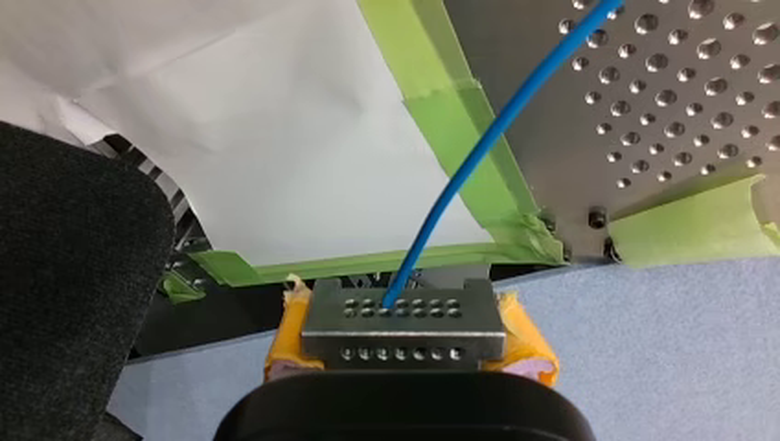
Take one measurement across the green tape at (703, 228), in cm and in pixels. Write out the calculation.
Real size ≈ 7.3 cm
Edges: (623, 256), (757, 218)
Size in the image = √((757 - 623)² + (256 - 218)²) = 139 px
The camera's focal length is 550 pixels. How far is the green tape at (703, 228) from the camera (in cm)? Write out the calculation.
Depth = focal length · real size / size in the image = 550 · 7.3 / 139 = 28.9 cm
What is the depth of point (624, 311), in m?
0.38
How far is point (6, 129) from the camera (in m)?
0.43
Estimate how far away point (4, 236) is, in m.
0.40
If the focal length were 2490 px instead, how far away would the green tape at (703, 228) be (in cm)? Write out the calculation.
Depth = focal length · real size / size in the image = 2490 · 7.3 / 139 = 130.8 cm
